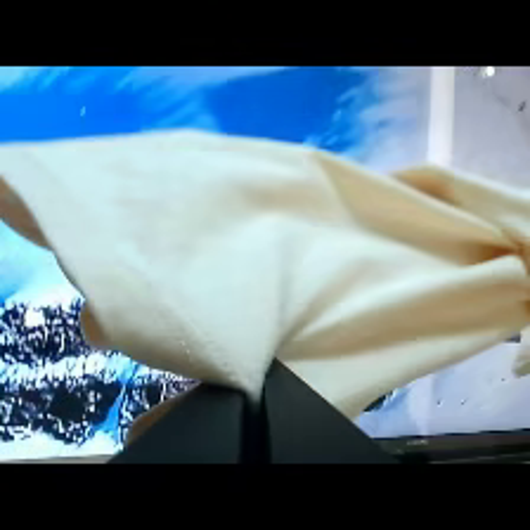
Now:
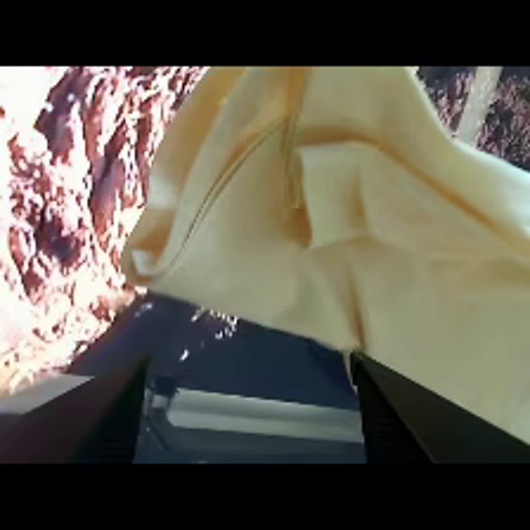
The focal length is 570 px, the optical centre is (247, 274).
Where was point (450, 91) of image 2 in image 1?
out of view
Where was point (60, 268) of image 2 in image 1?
out of view
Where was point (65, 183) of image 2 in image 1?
out of view
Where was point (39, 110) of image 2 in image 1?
out of view
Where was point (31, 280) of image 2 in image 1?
out of view
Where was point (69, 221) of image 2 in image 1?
out of view
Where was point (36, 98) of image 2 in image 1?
out of view
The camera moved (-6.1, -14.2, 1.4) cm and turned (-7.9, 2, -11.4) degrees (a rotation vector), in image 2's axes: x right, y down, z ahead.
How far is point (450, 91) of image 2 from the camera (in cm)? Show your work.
In image 1: out of view, so can't triangulate
Depth ≈ 32.6 cm
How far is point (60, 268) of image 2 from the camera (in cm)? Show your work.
In image 1: out of view, so can't triangulate
Depth ≈ 25.4 cm
